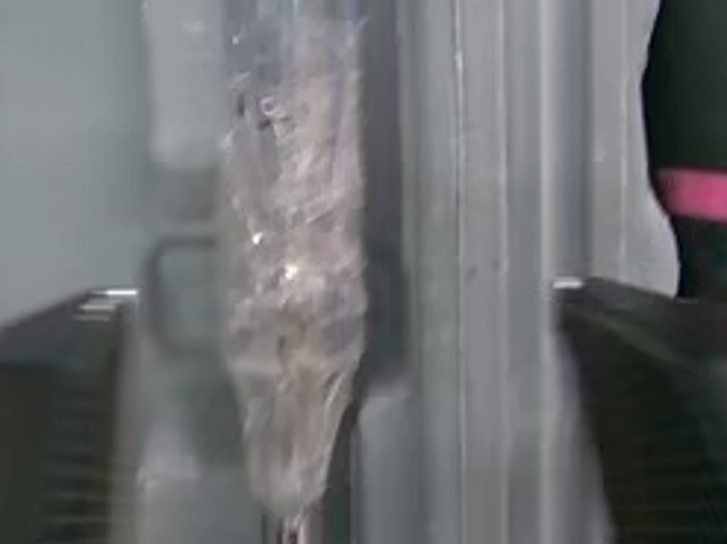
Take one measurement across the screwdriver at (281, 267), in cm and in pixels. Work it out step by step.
Real span ≈ 1.4 cm
Edges: (221, 267), (362, 267)
Apparent span = 362 − 221 = 141 px
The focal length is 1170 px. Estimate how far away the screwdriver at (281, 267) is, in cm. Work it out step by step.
Distance from the camera = focal length × real span / apparent span = 1170 × 1.4 / 141 = 11.6 cm
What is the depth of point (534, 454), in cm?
11.3
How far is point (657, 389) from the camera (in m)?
0.076
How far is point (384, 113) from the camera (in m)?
0.116
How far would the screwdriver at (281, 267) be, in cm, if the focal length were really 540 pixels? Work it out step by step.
Distance from the camera = focal length × real span / apparent span = 540 × 1.4 / 141 = 5.4 cm
